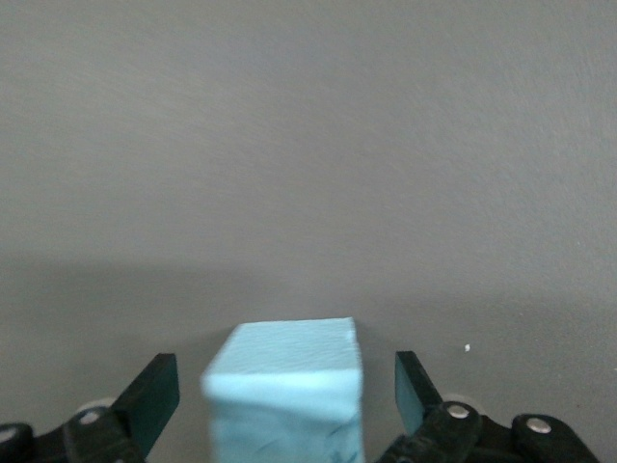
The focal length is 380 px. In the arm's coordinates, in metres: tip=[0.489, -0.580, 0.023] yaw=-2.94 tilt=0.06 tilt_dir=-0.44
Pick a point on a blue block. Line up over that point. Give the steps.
Blue block: pixel (285, 410)
Where the gripper would land: (288, 377)
Gap right in the picture ≈ 0.003 m
Gap up in the picture ≈ 0.000 m
Picture right, in the arm's axes = (cos(yaw), sin(yaw)) = (cos(-2.94), sin(-2.94)) = (-0.980, -0.200)
Picture up, in the arm's axes = (-sin(yaw), cos(yaw)) = (0.200, -0.980)
Move = gap right * picture right + gap up * picture up = 0.003 * (-0.980, -0.200) + 0.000 * (0.200, -0.980) = (-0.003, -0.001) m
Target = tip + move = (0.489, -0.580) + (-0.003, -0.001) = (0.486, -0.581) m
Length of the move = sqrt((-0.003)^2 + (-0.001)^2) = 0.003 m
Already lined up (within 0.02 m)? 0.003 < 0.02, so yes
